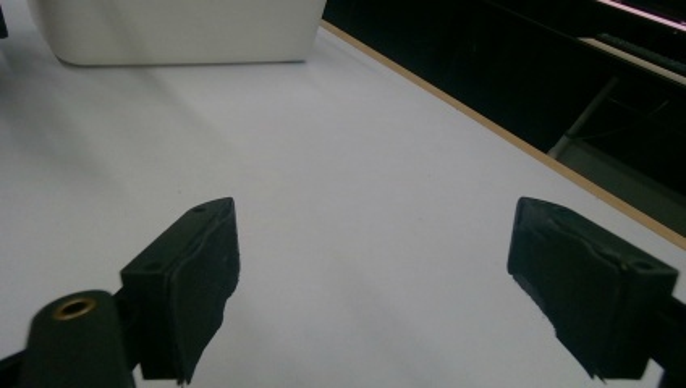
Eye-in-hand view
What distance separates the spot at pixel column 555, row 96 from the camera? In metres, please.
about 1.593 metres
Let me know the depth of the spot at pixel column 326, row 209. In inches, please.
about 9.8 inches
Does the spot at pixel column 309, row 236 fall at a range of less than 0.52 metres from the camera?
yep
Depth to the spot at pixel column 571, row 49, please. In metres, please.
about 0.965 metres
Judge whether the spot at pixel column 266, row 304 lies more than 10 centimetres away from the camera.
yep
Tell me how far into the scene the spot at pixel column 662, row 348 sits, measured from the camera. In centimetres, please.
about 6.2 centimetres
